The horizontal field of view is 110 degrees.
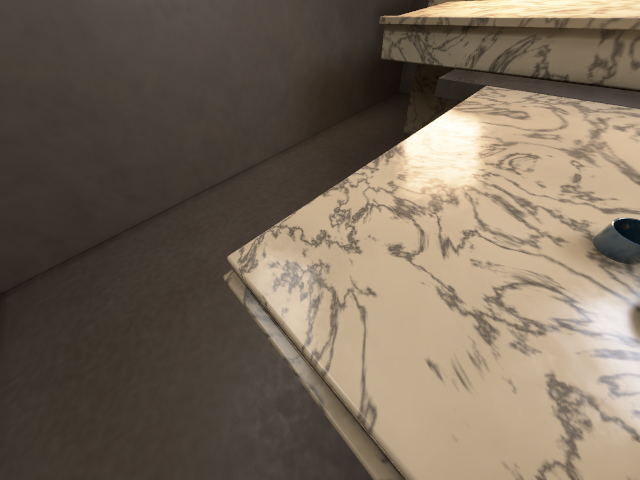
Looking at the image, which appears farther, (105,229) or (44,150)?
(105,229)

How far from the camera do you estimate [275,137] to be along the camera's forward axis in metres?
2.59

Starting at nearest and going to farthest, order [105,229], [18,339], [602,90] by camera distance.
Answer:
1. [602,90]
2. [18,339]
3. [105,229]

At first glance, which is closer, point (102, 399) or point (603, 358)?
point (603, 358)

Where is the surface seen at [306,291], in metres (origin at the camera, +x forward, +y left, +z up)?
(0.558, 0.034, -0.128)

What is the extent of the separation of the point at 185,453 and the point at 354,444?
1.09 meters

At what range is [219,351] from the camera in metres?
1.30

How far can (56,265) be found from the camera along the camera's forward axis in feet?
6.02

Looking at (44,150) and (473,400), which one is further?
(44,150)

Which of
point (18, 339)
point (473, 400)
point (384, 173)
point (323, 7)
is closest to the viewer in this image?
point (473, 400)

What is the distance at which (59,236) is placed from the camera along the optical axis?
1751 mm

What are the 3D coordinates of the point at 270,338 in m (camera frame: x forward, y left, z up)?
(0.551, 0.122, -0.242)

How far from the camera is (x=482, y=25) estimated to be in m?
1.34

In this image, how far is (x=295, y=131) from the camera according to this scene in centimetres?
273.0

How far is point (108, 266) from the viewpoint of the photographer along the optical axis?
5.886 ft

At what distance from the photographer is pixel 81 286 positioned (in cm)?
168.8

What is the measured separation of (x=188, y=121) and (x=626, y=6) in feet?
9.68

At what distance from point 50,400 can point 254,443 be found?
46.08 inches

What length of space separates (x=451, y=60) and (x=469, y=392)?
2.05 meters

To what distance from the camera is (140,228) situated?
2060 millimetres

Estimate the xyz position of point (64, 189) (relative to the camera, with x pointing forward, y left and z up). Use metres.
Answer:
(1.635, 1.863, 0.368)

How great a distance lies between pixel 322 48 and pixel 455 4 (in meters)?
1.24

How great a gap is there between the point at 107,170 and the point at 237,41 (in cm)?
148.2
